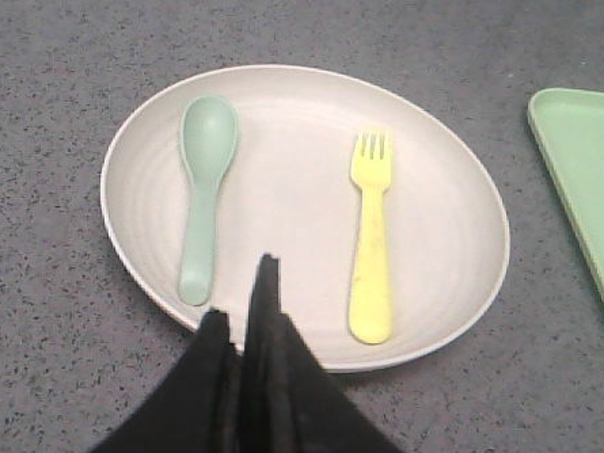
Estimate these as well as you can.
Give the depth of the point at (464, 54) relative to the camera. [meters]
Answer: 0.55 meters
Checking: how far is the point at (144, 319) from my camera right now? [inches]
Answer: 13 inches
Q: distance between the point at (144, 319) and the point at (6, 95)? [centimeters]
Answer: 20 centimeters
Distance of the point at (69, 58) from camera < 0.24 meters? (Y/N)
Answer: N
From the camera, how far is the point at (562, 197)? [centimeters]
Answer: 43 centimeters
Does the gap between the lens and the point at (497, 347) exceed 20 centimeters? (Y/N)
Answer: Y
